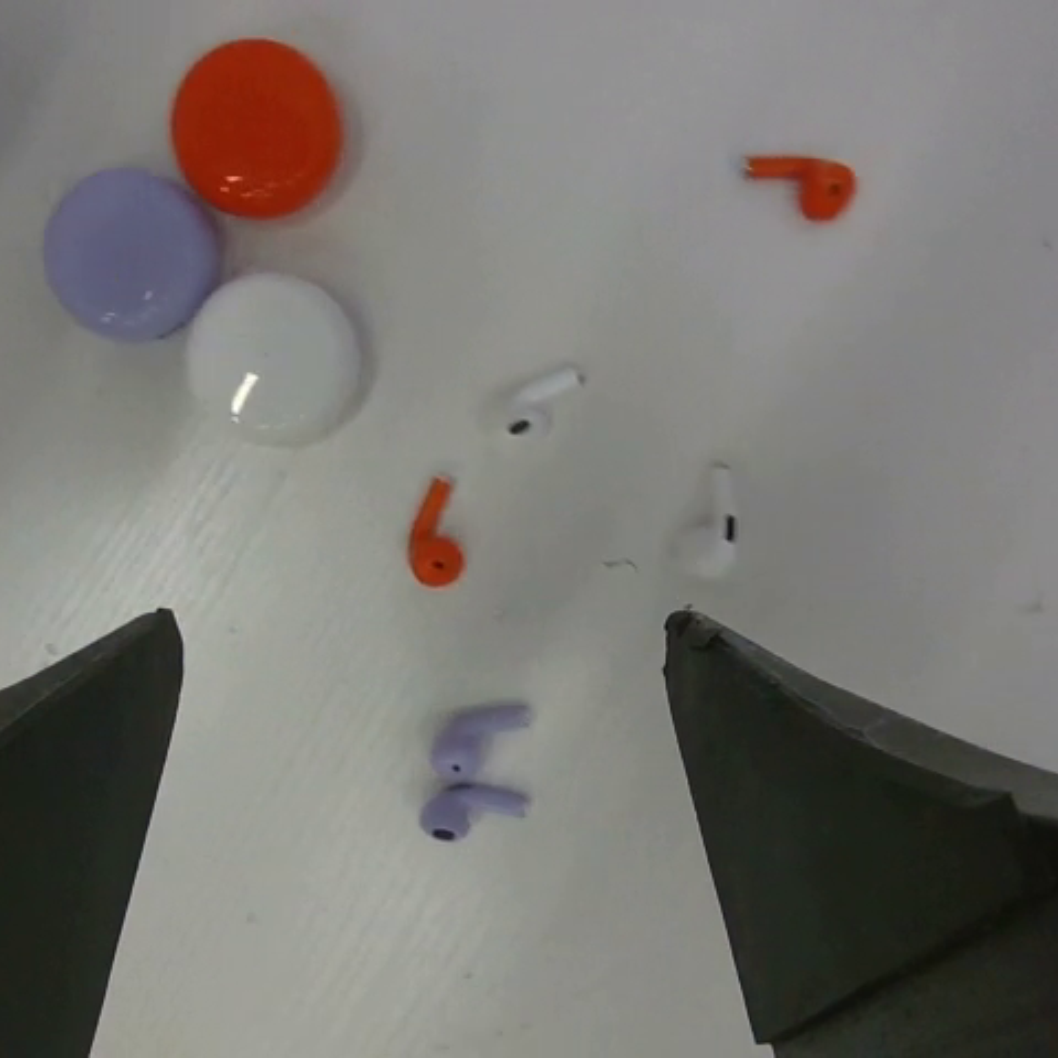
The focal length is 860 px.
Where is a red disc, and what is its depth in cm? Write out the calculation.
Pixel: (258, 131)
Opposite edges: (173, 128), (340, 128)
Apparent size = 340 − 173 = 167 px
True size ≈ 4.7 cm
Distance from the camera = focal length × true size / apparent size = 860 × 4.7 / 167 = 24.2 cm
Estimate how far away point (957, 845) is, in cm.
6.8
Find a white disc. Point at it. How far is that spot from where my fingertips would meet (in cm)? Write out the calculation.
Where the fingertips would meet: at (421, 629), depth ≈ 14.9 cm
White disc: at (272, 342), depth ≈ 24.6 cm
Ahead = object depth − fingertip depth = 24.6 − 14.9 = 9.7 cm
Right of the fingertips ≈ -4.4 cm
Down from the fingertips ≈ -7.1 cm
Total distance = √(ahead² + right² + down²) = √(9.7² + (-4.4)² + (-7.1)²) = 12.8 cm
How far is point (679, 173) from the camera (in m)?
0.254
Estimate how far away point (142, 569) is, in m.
0.263
